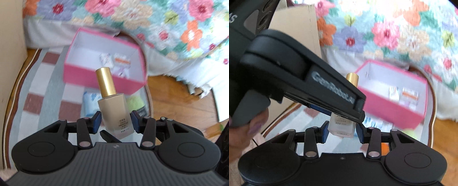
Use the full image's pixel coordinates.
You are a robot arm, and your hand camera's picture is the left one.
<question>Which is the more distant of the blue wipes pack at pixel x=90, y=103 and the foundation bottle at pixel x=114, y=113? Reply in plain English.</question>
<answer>The more distant is the blue wipes pack.</answer>
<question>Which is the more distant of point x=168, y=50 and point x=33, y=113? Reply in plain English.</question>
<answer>The more distant is point x=168, y=50.</answer>
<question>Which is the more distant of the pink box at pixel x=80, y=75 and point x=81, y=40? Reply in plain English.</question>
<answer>The more distant is point x=81, y=40.</answer>
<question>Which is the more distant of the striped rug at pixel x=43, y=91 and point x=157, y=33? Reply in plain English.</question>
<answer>The more distant is point x=157, y=33.</answer>
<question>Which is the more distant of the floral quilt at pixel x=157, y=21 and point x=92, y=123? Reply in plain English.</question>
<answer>The more distant is the floral quilt at pixel x=157, y=21.</answer>
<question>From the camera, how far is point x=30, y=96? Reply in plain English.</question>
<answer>Close to 10.7 inches.</answer>
